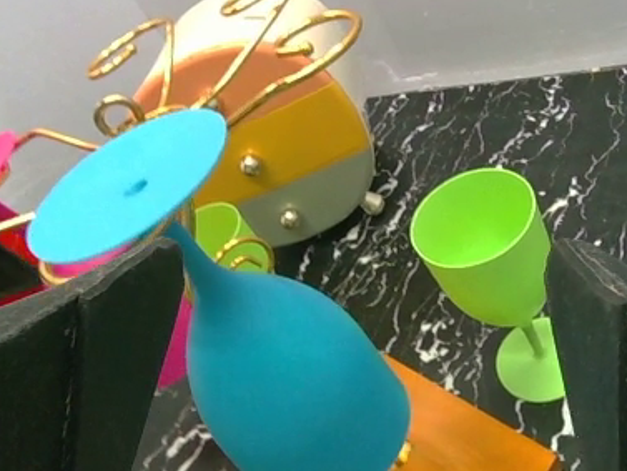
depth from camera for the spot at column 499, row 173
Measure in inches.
16.3 inches
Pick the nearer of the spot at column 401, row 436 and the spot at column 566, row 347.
The spot at column 566, row 347
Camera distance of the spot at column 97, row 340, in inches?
4.4 inches
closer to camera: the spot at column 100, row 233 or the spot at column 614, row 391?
The spot at column 614, row 391
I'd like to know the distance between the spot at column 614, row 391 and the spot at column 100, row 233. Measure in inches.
6.4 inches
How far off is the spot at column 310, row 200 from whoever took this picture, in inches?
26.9 inches
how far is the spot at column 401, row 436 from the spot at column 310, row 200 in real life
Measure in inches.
15.9 inches
